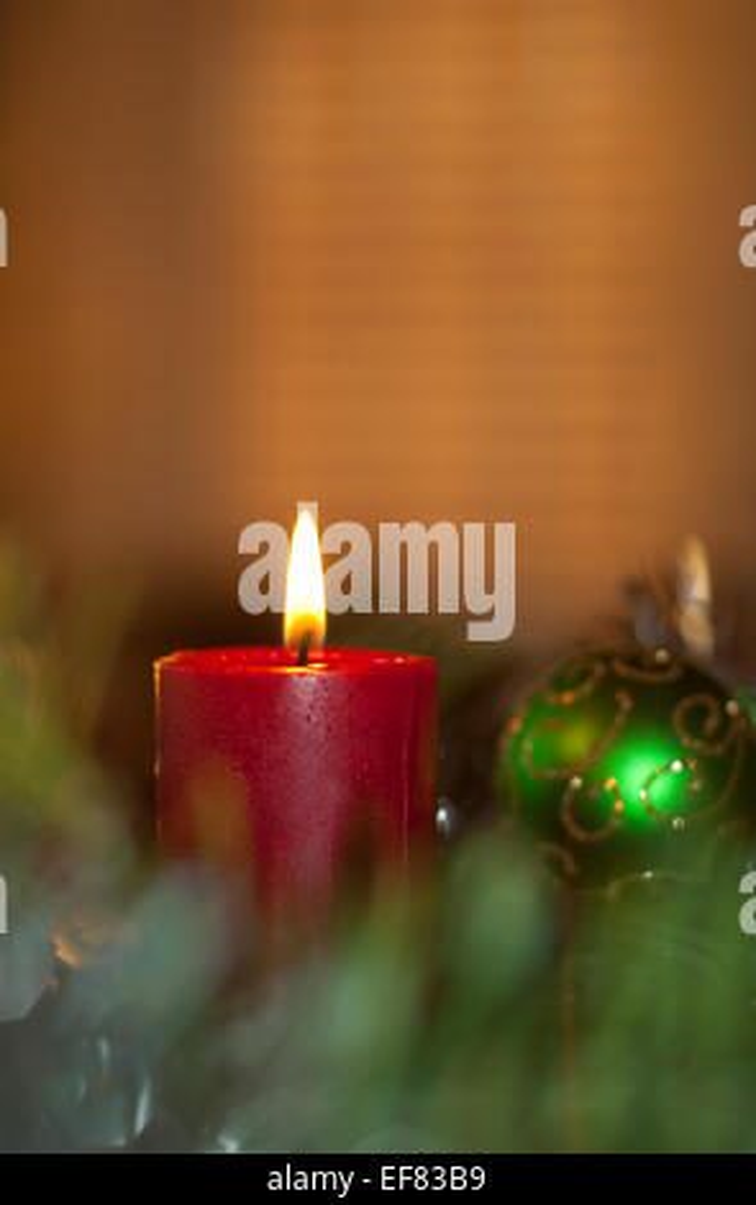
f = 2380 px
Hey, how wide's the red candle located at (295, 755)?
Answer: About 7 centimetres
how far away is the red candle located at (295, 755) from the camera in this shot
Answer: About 58 centimetres
